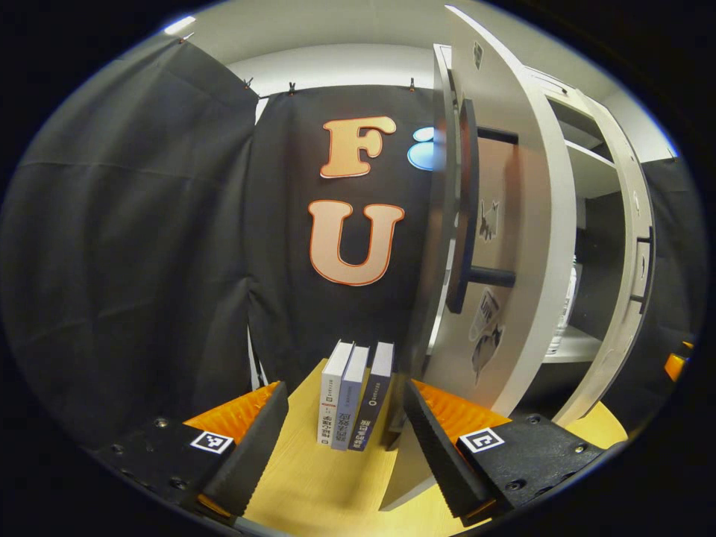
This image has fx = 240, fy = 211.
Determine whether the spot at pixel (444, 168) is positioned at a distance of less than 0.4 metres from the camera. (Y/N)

Y

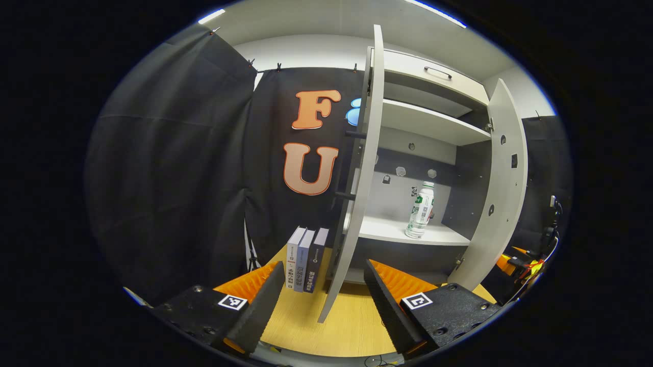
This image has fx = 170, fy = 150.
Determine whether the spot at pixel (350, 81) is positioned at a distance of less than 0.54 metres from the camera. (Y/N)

N

